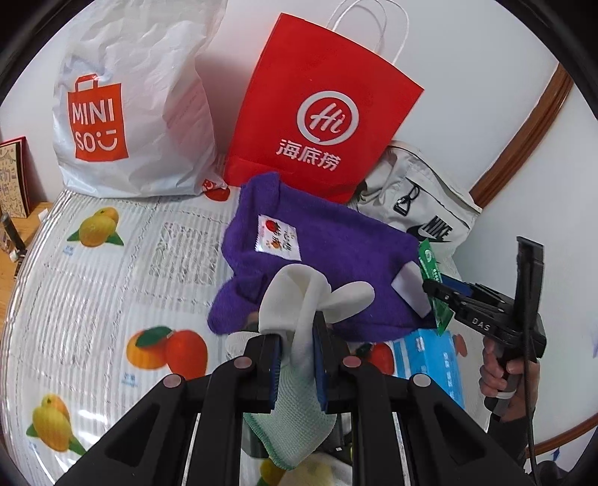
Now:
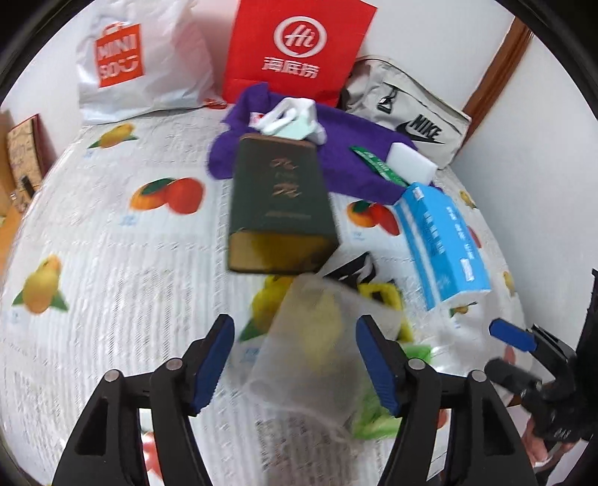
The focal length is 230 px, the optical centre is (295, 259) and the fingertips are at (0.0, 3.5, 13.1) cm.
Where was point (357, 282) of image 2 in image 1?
[349, 446]
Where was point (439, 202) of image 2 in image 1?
[437, 348]
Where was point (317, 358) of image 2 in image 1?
out of view
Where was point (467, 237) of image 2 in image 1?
[455, 384]
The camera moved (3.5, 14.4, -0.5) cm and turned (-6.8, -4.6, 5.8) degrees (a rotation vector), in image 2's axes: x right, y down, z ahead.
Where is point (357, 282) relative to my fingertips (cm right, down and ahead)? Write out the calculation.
Same point in image 1: (349, 446)
Lens distortion: too large to triangulate
Depth by eye ≈ 19.0 cm
Right of the camera ≈ 5.3 cm
Down from the camera ≈ 1.9 cm
Offset = (right, down, depth) − fingertips = (5.3, 1.9, 19.0) − (0.0, 3.5, 13.1) = (5.3, -1.6, 5.9) cm
Would the fingertips close on that exact spot? no
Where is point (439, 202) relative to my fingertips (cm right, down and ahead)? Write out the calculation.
Same point in image 1: (437, 348)
Lens distortion: too large to triangulate
Depth by eye ≈ 24.6 cm
Right of the camera ≈ 18.4 cm
Down from the camera ≈ -7.3 cm
Offset = (right, down, depth) − fingertips = (18.4, -7.3, 24.6) − (0.0, 3.5, 13.1) = (18.4, -10.8, 11.5) cm
Would the fingertips close on that exact spot? no
